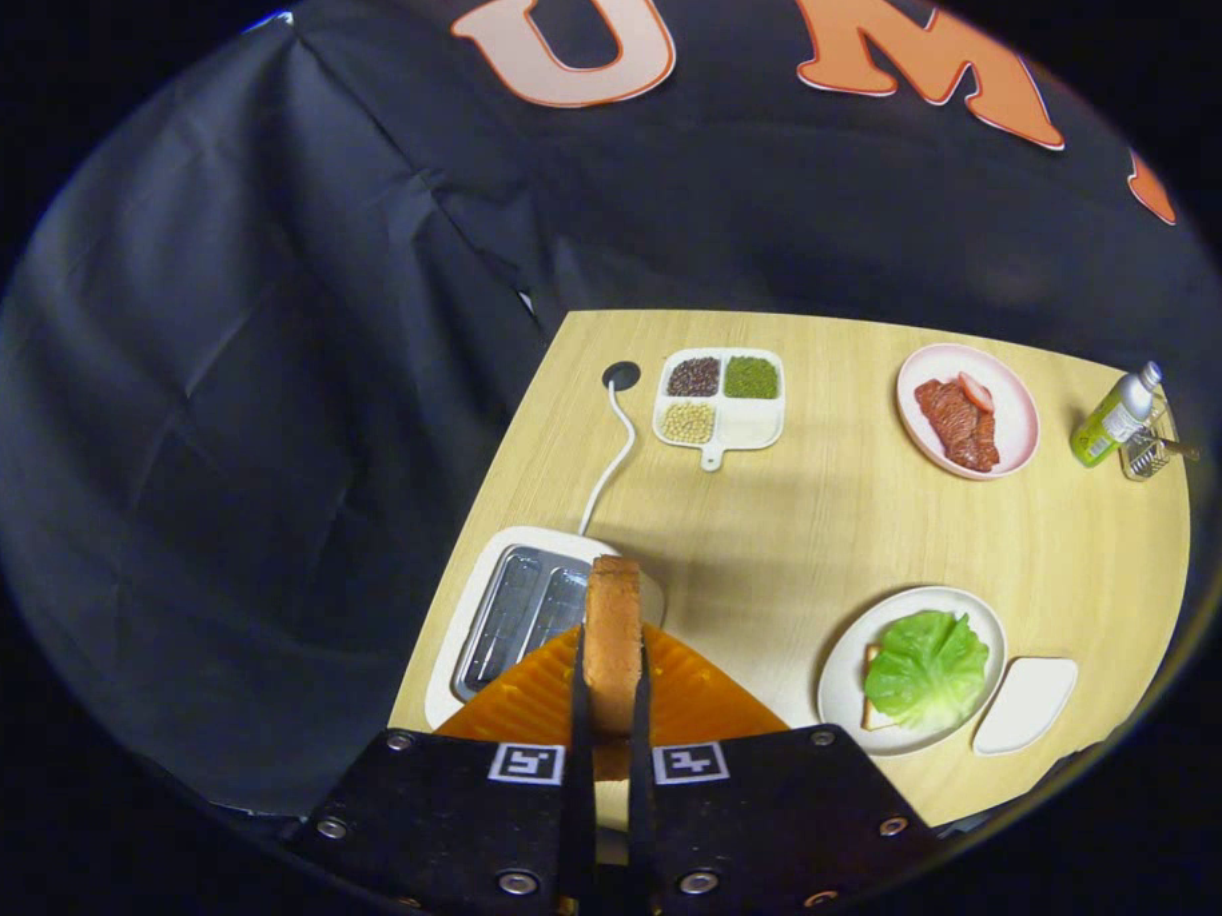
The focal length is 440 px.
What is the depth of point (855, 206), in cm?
44.2
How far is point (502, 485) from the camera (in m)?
0.563
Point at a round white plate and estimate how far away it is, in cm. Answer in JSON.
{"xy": [843, 704], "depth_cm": 29.7}
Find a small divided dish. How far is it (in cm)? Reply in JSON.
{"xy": [747, 419], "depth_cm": 48.9}
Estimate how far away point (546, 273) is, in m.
0.875
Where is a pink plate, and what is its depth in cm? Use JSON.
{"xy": [943, 359], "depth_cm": 44.8}
